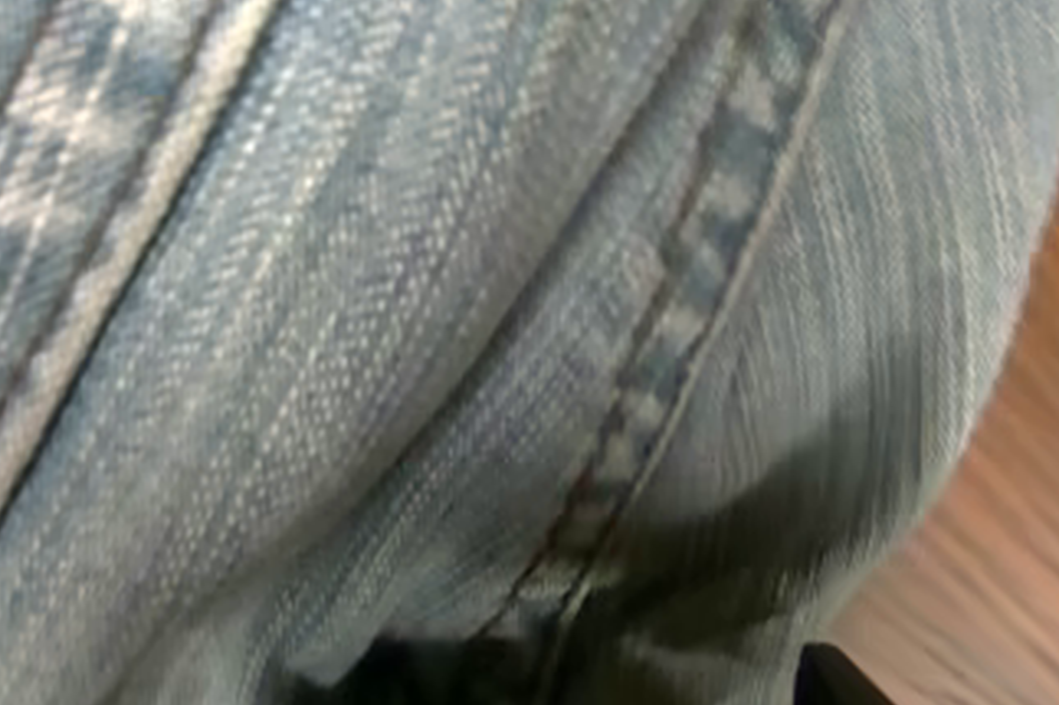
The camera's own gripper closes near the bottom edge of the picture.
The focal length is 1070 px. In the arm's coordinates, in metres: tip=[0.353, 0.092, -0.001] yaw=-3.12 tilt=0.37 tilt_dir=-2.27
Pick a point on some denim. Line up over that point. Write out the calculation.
Denim: at (316, 152)
Where the gripper would land: (564, 618)
Gap right in the picture ≈ -0.023 m
Gap up in the picture ≈ 0.048 m
Picture right, in the arm's axes = (cos(yaw), sin(yaw)) = (cos(-3.12), sin(-3.12)) = (-1.000, -0.022)
Picture up, in the arm's axes = (-sin(yaw), cos(yaw)) = (0.022, -1.000)
Move = gap right × picture right + gap up × picture up = -0.023 × (-1.000, -0.022) + 0.048 × (0.022, -1.000) = (0.024, -0.047) m
Goal = tip + move = (0.353, 0.092) + (0.024, -0.047) = (0.377, 0.045) m
Distance to move = √(0.024² + (-0.047)²) = 0.053 m
Lined up before the move (within 0.02 m)? 0.053 ≥ 0.02, so no
